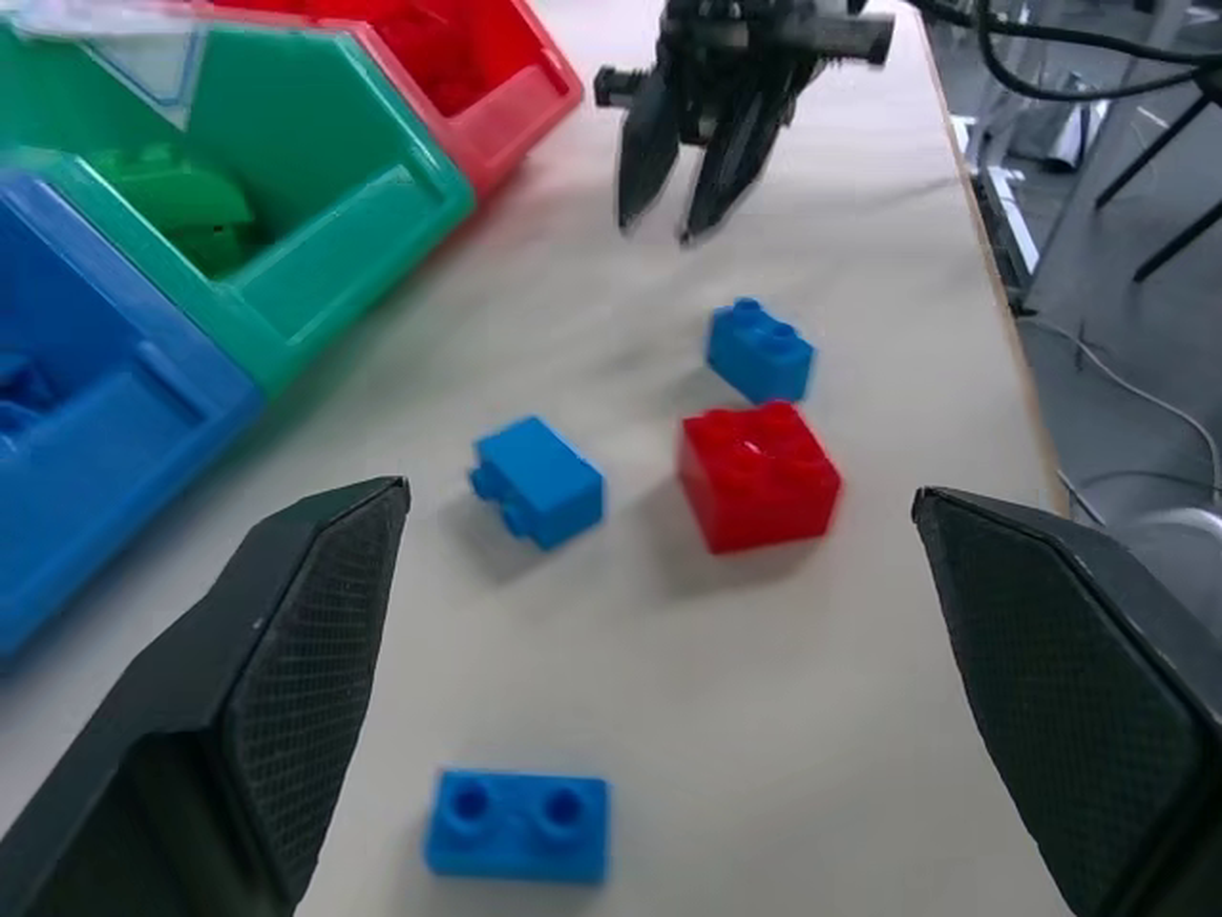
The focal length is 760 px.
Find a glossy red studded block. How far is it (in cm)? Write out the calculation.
Location: (757, 476)
Endpoints: (684, 488), (828, 461)
Span in pixels = sqrt((828 - 684)^2 + (488 - 461)^2) = 147 px
Physical span ≈ 3.8 cm
Distance = focal length * physical span / span in pixels = 760 * 3.8 / 147 = 19.6 cm
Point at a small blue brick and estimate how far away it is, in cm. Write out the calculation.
Location: (499, 826)
Endpoints: (429, 821), (607, 831)
Span in pixels = sqrt((607 - 429)^2 + (831 - 821)^2) = 178 px
Physical span ≈ 3.1 cm
Distance = focal length * physical span / span in pixels = 760 * 3.1 / 178 = 13.2 cm
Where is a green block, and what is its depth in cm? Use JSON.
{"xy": [281, 297], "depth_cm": 20.5}
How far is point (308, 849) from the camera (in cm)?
6.9
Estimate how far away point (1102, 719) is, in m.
0.07
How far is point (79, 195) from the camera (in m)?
0.17
